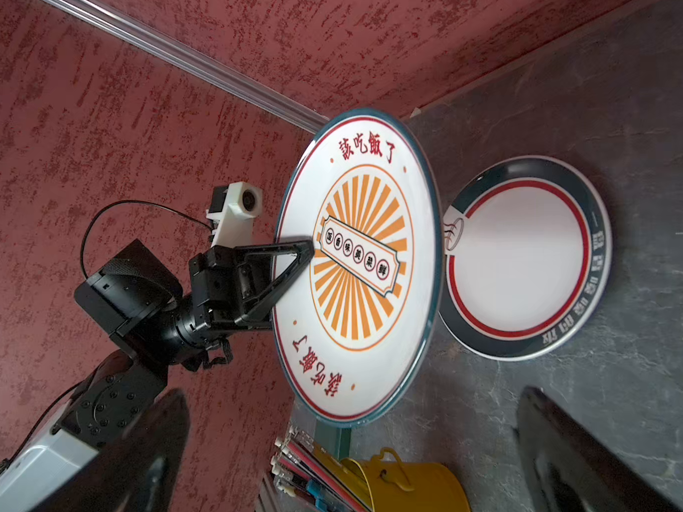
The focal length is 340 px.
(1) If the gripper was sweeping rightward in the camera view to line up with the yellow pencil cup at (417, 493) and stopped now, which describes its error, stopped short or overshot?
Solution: stopped short
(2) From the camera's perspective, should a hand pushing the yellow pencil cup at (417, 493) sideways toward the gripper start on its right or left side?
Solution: right
